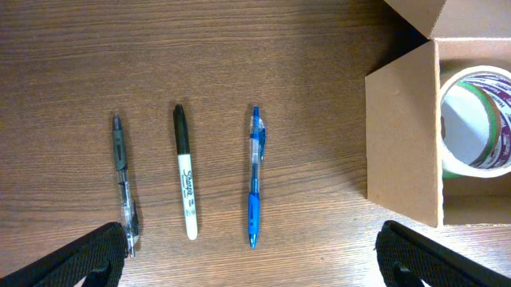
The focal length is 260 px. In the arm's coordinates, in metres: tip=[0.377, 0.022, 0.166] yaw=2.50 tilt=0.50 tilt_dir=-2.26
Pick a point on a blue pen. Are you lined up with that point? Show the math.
Blue pen: at (258, 131)
Spot straight below the gripper: (250, 183)
Error right in the image ≈ 0.007 m
Error up in the image ≈ 0.054 m
Image right, in the arm's axes = (cos(yaw), sin(yaw)) = (cos(2.50), sin(2.50)) = (-0.801, 0.598)
Image up, in the arm's axes = (-sin(yaw), cos(yaw)) = (-0.598, -0.801)
Move = error right × image right + error up × image up = 0.007 × (-0.801, 0.598) + 0.054 × (-0.598, -0.801) = (-0.038, -0.039) m
New position = tip + move = (0.377, 0.022) + (-0.038, -0.039) = (0.339, -0.017) m
Distance to move = √((-0.038)² + (-0.039)²) = 0.054 m
Lined up (within 0.02 m)? 0.054 ≥ 0.02, so no
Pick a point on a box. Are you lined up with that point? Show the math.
Box: at (465, 25)
Spot straight below the gripper: (250, 183)
Error right in the image ≈ 0.149 m
Error up in the image ≈ 0.123 m
Image right, in the arm's axes = (cos(yaw), sin(yaw)) = (cos(2.50), sin(2.50)) = (-0.801, 0.598)
Image up, in the arm's axes = (-sin(yaw), cos(yaw)) = (-0.598, -0.801)
Move = error right × image right + error up × image up = 0.149 × (-0.801, 0.598) + 0.123 × (-0.598, -0.801) = (-0.193, -0.009) m
New position = tip + move = (0.377, 0.022) + (-0.193, -0.009) = (0.184, 0.013) m
Distance to move = √((-0.193)² + (-0.009)²) = 0.193 m
Lined up (within 0.02 m)? 0.193 ≥ 0.02, so no
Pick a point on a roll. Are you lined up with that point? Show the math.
Roll: at (476, 88)
Spot straight below the gripper: (250, 183)
Error right in the image ≈ 0.200 m
Error up in the image ≈ 0.090 m
Image right, in the arm's axes = (cos(yaw), sin(yaw)) = (cos(2.50), sin(2.50)) = (-0.801, 0.598)
Image up, in the arm's axes = (-sin(yaw), cos(yaw)) = (-0.598, -0.801)
Move = error right × image right + error up × image up = 0.200 × (-0.801, 0.598) + 0.090 × (-0.598, -0.801) = (-0.214, 0.048) m
New position = tip + move = (0.377, 0.022) + (-0.214, 0.048) = (0.163, 0.070) m
Distance to move = √((-0.214)² + 0.048²) = 0.219 m
Lined up (within 0.02 m)? 0.219 ≥ 0.02, so no
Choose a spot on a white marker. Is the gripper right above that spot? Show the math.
White marker: at (180, 120)
Spot straight below the gripper: (250, 183)
Error right in the image ≈ -0.071 m
Error up in the image ≈ 0.063 m
Image right, in the arm's axes = (cos(yaw), sin(yaw)) = (cos(2.50), sin(2.50)) = (-0.801, 0.598)
Image up, in the arm's axes = (-sin(yaw), cos(yaw)) = (-0.598, -0.801)
Move = error right × image right + error up × image up = -0.071 × (-0.801, 0.598) + 0.063 × (-0.598, -0.801) = (0.019, -0.093) m
New position = tip + move = (0.377, 0.022) + (0.019, -0.093) = (0.396, -0.071) m
Distance to move = √(0.019² + (-0.093)²) = 0.095 m
Lined up (within 0.02 m)? 0.095 ≥ 0.02, so no
